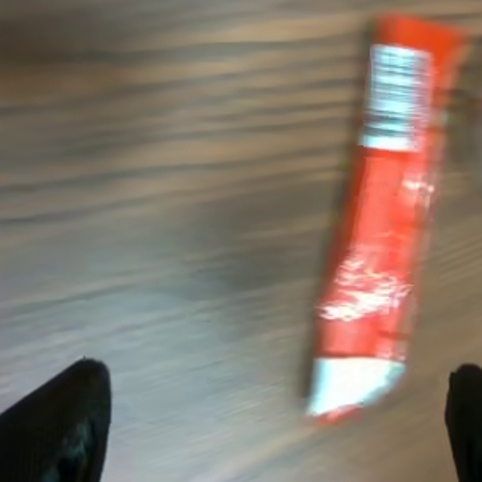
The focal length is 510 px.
Check which is bigger: the white label located at (399, 70) or the red packet. Answer: The red packet
i need the depth for the red packet
I need it in centimeters. Answer: 19.1 centimetres
